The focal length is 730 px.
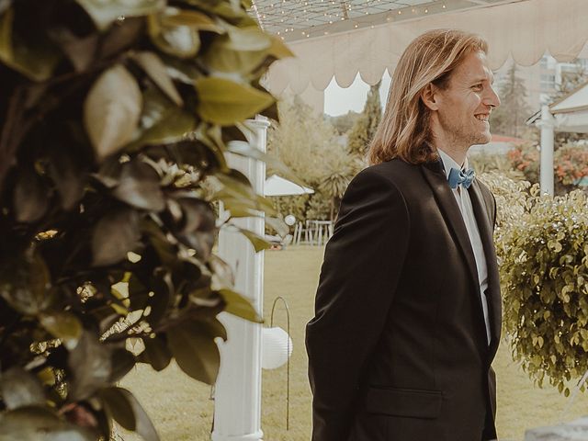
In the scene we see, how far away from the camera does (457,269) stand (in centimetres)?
146

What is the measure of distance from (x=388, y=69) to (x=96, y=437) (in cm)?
306

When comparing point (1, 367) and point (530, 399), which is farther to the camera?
point (530, 399)

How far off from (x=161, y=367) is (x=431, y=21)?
9.12ft

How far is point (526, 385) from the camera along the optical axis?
6090 millimetres

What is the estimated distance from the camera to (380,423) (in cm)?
143

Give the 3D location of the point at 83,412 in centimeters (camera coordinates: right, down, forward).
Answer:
(-13, 12, 46)

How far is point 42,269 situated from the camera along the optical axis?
448 millimetres

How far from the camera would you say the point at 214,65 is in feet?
1.49

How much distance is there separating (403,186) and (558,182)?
8.86 meters

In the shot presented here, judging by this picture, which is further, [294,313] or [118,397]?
[294,313]

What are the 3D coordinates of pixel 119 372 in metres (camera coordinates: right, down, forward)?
(-0.12, 0.10, 0.48)

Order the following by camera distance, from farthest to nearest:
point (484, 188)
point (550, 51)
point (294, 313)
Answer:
point (294, 313), point (550, 51), point (484, 188)

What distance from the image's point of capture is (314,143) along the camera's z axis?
12812 mm

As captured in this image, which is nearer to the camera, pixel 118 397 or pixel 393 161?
pixel 118 397

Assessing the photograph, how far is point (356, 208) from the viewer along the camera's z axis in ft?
4.87

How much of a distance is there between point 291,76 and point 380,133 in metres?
2.05

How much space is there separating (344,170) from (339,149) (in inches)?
45.9

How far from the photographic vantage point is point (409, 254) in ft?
4.81

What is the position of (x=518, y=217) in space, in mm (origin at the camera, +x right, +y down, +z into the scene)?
(990, -14, 3211)

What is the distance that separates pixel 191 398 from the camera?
5965 mm

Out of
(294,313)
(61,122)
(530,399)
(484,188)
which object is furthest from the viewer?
(294,313)

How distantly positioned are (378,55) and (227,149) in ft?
9.68
